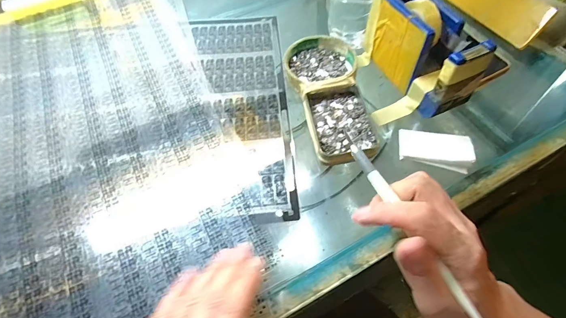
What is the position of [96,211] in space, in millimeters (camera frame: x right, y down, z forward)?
(-165, 47, 286)

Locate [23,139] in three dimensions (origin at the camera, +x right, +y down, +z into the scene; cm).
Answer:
(-26.8, -2.0, 33.8)

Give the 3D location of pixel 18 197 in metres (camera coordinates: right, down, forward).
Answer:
(-0.240, 0.035, 0.297)

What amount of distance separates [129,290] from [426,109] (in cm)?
31.8

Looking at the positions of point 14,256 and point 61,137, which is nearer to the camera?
point 14,256

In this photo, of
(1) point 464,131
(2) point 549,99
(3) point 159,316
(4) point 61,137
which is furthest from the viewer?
(1) point 464,131

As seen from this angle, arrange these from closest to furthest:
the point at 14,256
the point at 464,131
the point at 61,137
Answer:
the point at 14,256
the point at 61,137
the point at 464,131

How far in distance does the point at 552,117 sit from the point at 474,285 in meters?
0.37

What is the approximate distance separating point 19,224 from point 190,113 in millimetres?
177

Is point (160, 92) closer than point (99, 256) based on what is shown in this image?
No

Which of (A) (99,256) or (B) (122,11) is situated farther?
(B) (122,11)

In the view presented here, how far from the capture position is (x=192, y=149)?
0.31 metres

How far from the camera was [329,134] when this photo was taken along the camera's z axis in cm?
31.1

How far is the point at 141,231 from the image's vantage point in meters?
0.27

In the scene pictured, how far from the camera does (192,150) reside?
31.2 cm

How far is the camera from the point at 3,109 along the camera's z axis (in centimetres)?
36.8

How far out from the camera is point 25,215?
28.8 cm

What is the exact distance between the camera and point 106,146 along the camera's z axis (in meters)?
0.32

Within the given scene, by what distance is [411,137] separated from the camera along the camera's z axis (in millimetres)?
306

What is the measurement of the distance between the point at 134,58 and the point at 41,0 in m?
0.24

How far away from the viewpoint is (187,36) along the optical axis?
0.42m

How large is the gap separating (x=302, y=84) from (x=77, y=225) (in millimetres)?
251

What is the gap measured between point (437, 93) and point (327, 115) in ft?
0.35
